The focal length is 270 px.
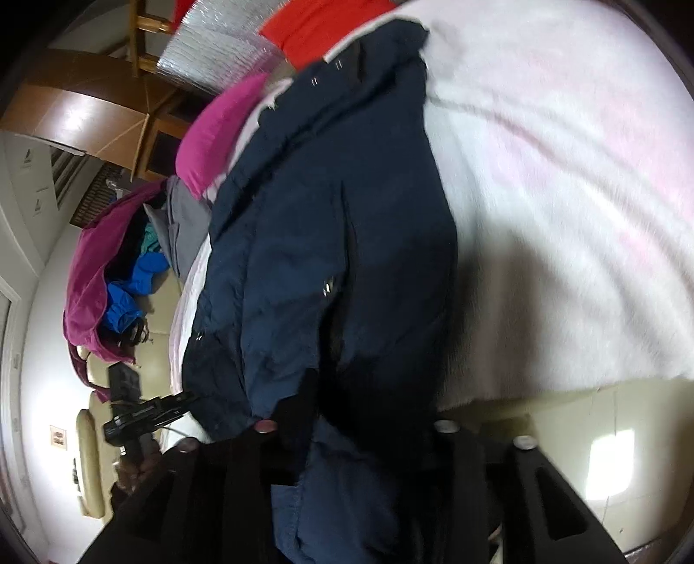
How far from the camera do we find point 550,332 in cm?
9.9

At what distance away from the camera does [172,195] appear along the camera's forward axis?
761mm

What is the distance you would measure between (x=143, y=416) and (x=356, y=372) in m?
0.283

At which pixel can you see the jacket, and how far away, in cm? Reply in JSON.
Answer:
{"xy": [312, 242], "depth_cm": 18.8}

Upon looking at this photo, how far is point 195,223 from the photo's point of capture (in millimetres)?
733

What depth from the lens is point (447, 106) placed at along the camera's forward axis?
0.146 m

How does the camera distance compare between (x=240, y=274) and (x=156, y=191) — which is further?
(x=156, y=191)

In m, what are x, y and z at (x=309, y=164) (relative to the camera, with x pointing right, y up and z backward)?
(-0.041, 0.139, -0.233)

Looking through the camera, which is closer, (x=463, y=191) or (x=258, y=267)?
(x=463, y=191)

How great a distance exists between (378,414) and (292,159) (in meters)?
0.289

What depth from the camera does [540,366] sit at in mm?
105

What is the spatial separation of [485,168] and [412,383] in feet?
0.400

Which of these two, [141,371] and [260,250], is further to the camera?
[141,371]

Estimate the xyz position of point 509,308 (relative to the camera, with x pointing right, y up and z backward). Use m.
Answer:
(0.073, -0.001, -0.109)

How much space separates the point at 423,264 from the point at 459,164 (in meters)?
0.071

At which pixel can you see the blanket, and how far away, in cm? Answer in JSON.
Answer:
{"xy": [564, 195], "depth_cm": 9.1}

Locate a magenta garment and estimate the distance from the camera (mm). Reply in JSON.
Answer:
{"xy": [216, 134], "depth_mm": 528}

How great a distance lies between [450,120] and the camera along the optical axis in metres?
0.143

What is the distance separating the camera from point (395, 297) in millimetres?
130

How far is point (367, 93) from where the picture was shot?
0.620ft
